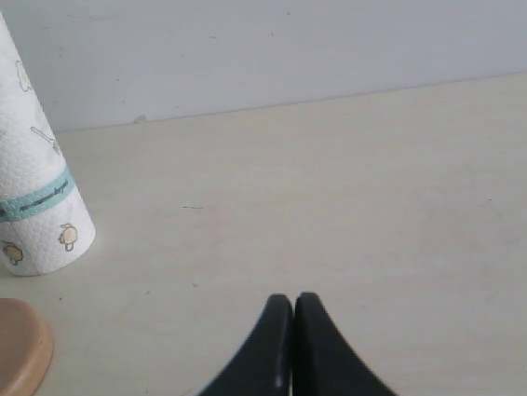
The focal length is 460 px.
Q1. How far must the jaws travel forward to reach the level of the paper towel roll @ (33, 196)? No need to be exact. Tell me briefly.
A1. 26 centimetres from the fingertips.

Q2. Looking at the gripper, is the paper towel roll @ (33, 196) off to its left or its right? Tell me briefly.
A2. Looks like left.

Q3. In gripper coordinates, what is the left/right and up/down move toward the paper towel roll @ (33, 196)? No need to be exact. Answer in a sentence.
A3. It's 21 centimetres to the left and 6 centimetres down in the gripper's frame.

